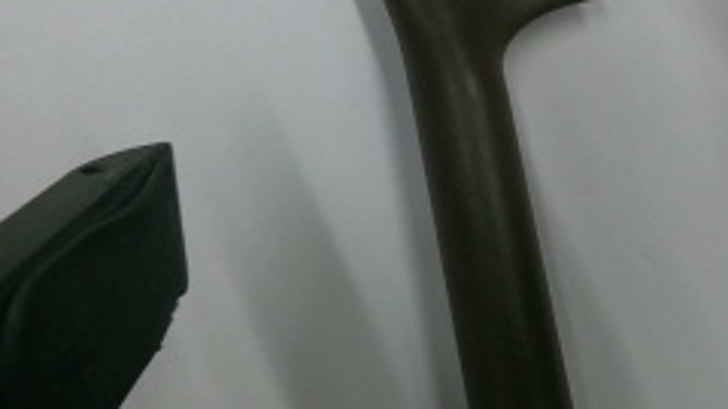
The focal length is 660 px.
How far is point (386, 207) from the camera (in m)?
0.132
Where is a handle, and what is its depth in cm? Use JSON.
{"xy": [495, 280], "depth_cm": 12.3}
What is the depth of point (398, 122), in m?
0.135
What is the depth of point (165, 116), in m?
0.128
